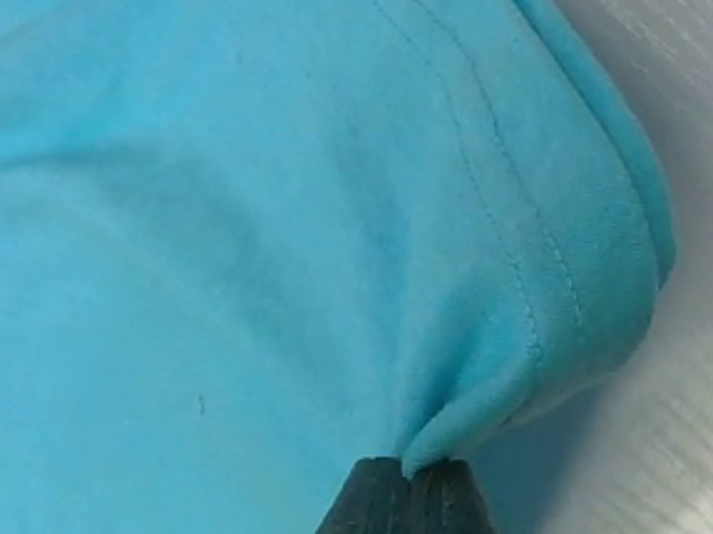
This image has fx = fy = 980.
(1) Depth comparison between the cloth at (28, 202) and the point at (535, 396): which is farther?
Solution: The cloth at (28, 202)
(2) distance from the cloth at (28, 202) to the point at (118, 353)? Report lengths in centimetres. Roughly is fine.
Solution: 5 centimetres
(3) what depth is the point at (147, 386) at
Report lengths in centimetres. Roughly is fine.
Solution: 26 centimetres
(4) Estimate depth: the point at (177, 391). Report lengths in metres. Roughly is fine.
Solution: 0.26 metres
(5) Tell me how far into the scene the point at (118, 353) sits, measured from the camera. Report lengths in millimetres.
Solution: 264 millimetres
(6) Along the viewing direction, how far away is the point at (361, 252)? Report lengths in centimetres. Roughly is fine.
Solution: 22 centimetres
